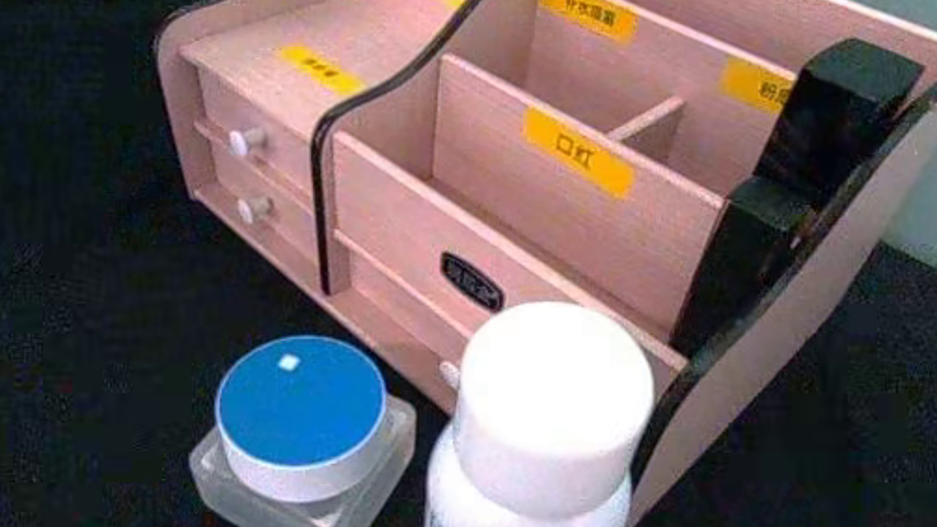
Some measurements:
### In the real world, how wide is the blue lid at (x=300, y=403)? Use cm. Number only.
5.3

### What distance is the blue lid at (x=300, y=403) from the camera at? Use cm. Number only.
23.2

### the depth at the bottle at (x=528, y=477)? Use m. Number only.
0.130

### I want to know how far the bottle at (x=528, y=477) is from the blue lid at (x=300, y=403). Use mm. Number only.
119

